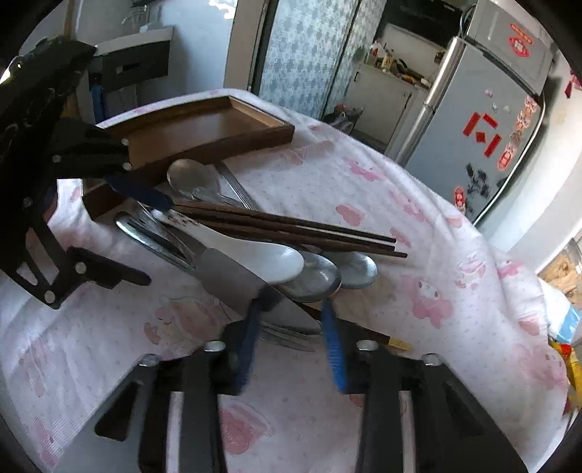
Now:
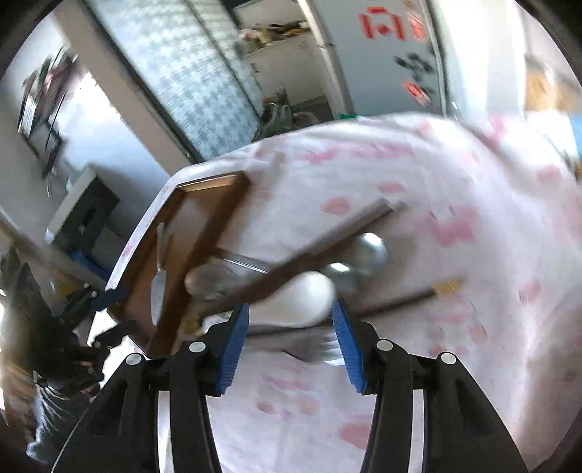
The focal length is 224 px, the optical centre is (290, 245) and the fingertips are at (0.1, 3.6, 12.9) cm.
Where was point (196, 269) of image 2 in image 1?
[191, 162]
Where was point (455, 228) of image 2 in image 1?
[431, 308]
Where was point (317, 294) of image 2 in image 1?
[284, 266]
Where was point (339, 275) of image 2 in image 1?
[318, 268]
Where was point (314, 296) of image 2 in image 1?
[281, 266]
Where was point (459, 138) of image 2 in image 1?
[477, 250]
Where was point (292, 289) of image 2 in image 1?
[264, 244]
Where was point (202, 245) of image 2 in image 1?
[208, 151]
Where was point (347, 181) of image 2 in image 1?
[371, 205]
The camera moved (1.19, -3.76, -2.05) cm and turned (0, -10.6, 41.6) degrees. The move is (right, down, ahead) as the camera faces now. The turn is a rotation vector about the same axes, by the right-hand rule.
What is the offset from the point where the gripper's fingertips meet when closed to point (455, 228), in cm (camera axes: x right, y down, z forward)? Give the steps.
In image 1: (431, 308)
Lens distortion: too large to triangulate
Depth by eye ≈ 16.3 cm
Right of the camera ≈ 15.1 cm
Down from the camera ≈ -1.5 cm
Offset = (right, down, depth) − fingertips = (15.1, -1.5, 16.3) − (0.1, 3.6, 12.9) = (15.0, -5.1, 3.4) cm
Between the fingers? no
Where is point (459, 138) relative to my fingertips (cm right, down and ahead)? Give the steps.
In image 1: (477, 250)
Lens distortion: too large to triangulate
Depth by eye ≈ 18.8 cm
Right of the camera ≈ 20.3 cm
Down from the camera ≈ -12.8 cm
Offset = (right, down, depth) − fingertips = (20.3, -12.8, 18.8) − (0.1, 3.6, 12.9) = (20.2, -16.4, 5.9) cm
Between the fingers? no
